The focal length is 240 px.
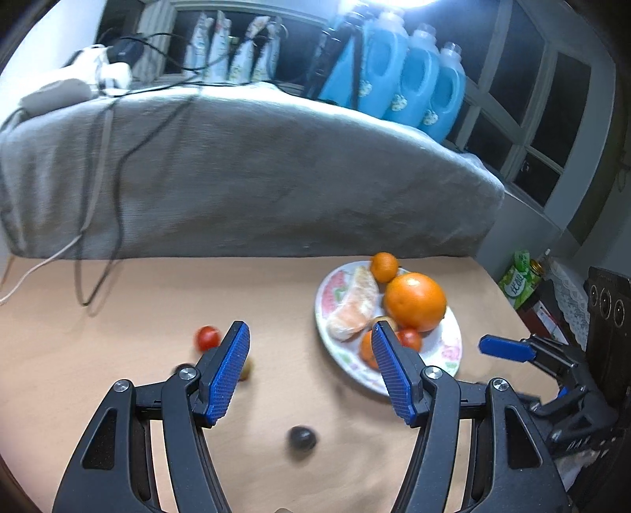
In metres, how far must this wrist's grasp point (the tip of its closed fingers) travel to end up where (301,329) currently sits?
0.116

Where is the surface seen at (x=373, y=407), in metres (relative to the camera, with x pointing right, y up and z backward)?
(0.059, -0.135, -0.193)

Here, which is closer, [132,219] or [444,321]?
[132,219]

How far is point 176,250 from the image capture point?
256 mm

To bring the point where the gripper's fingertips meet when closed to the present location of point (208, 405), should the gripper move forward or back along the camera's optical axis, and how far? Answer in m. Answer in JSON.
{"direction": "back", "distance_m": 0.067}

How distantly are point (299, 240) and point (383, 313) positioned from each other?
137 millimetres

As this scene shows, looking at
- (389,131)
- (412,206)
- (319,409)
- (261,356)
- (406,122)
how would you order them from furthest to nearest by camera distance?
(406,122) → (412,206) → (389,131) → (261,356) → (319,409)

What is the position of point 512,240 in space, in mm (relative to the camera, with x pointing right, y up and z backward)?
(560, 60, -501)

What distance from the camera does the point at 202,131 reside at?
0.176 meters

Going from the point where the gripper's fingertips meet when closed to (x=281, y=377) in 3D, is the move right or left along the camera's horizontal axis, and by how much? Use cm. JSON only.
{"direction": "left", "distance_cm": 2.5}

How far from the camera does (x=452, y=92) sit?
0.411 metres

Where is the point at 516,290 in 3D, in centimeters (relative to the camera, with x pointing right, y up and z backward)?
(64.5, -8.8, -55.6)

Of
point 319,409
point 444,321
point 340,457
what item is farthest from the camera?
point 444,321

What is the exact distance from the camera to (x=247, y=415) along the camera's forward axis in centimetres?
16.3

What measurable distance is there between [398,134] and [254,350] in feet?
0.894

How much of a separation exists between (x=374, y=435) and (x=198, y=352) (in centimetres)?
17.4

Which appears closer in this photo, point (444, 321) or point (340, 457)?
point (340, 457)

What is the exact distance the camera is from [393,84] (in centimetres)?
38.7

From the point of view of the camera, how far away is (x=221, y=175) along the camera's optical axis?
21.2 cm

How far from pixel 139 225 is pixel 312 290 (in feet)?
0.705

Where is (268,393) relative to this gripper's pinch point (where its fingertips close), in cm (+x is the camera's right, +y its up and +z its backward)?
(-3.5, -7.7, -5.3)

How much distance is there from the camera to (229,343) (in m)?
0.095

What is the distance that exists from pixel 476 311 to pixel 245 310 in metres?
0.350

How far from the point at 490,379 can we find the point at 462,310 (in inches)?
4.76

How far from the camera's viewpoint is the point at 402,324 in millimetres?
249

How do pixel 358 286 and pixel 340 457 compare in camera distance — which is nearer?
pixel 340 457

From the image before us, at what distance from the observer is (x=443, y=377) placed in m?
0.070
